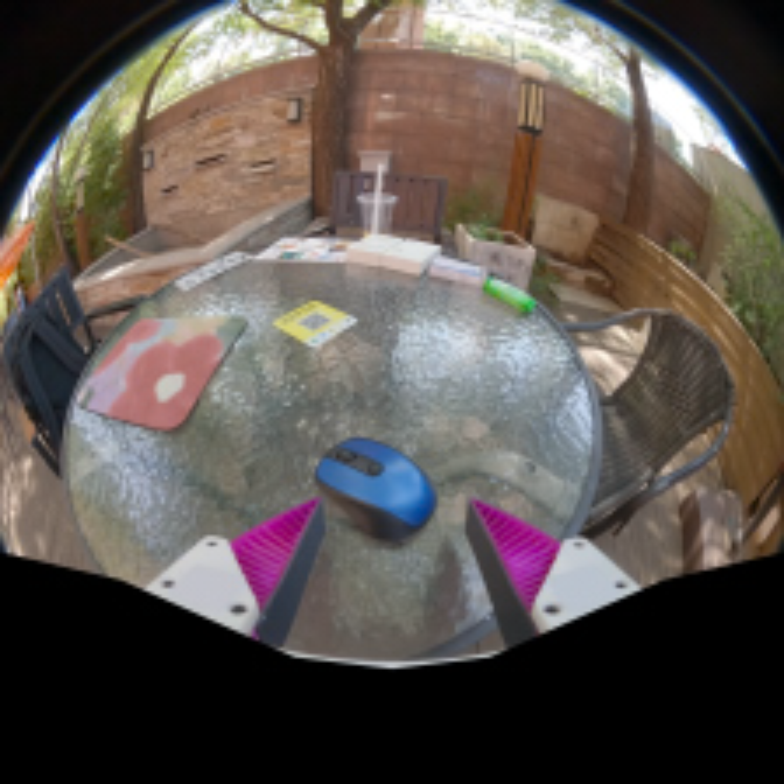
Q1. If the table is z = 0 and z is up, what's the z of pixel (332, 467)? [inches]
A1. approx. 0.9 in

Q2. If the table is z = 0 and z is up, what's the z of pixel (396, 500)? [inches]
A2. approx. 1.2 in

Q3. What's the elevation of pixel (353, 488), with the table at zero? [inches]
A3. approx. 1.1 in

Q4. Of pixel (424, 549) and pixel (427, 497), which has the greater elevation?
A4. pixel (427, 497)

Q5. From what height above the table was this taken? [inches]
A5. approx. 8.5 in

